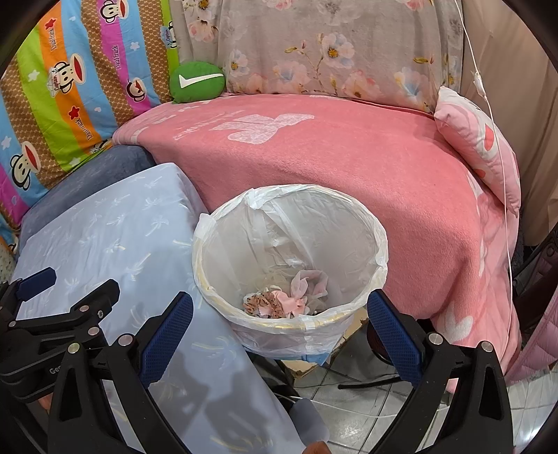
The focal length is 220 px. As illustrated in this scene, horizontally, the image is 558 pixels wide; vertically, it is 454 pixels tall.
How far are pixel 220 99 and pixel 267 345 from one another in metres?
1.120

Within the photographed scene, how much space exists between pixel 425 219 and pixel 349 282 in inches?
6.59

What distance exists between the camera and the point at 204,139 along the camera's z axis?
0.487 m

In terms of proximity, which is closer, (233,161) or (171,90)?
(233,161)

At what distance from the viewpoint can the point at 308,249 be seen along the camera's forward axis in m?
0.425

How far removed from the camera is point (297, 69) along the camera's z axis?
79.9cm

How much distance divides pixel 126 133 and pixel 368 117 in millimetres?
1052

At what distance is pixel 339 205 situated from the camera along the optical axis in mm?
335

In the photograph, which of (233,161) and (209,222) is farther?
(233,161)

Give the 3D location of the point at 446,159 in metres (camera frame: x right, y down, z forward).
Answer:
(0.395, -0.178, 0.378)

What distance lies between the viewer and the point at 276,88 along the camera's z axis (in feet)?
3.102

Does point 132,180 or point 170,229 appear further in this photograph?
point 132,180

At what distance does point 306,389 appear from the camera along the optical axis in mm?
704

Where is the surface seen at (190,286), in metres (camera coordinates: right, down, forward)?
(-0.107, 0.061, 0.236)

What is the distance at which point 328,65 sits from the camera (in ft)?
2.323

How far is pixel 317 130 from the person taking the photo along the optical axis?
0.484 m

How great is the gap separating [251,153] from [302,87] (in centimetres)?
73.3

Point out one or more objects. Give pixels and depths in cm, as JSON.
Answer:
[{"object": "pink blanket", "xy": [331, 157], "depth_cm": 37.7}, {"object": "green cushion", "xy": [198, 85], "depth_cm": 97.8}, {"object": "trash bin", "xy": [289, 255], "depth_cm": 43.9}]
